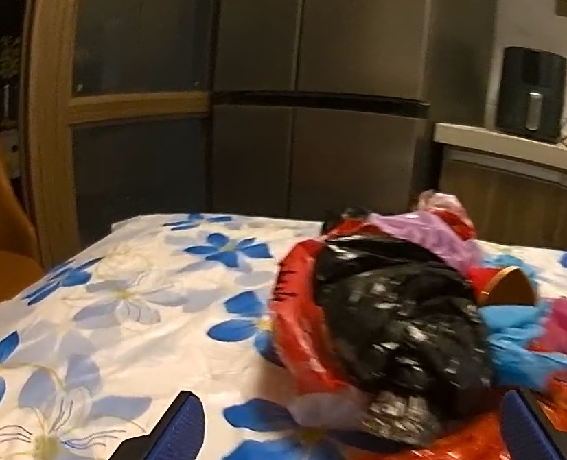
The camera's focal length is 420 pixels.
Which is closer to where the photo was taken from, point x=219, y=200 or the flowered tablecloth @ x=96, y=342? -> The flowered tablecloth @ x=96, y=342.
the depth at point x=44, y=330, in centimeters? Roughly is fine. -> 29 centimeters.
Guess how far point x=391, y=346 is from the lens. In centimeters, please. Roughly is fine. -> 17 centimeters.
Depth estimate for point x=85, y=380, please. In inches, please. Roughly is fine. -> 9 inches.
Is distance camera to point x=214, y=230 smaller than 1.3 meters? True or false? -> True.
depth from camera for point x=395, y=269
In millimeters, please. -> 195 millimeters.
